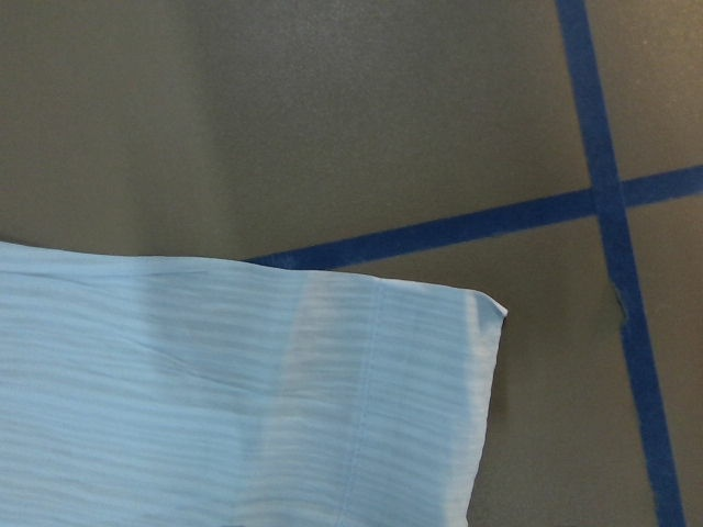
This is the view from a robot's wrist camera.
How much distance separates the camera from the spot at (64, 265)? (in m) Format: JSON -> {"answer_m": 0.195}
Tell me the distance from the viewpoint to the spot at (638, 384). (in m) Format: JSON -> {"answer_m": 0.184}
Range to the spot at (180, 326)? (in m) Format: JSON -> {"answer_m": 0.191}
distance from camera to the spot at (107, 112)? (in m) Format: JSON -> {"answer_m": 0.194}
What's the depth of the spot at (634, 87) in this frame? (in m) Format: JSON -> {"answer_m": 0.182}
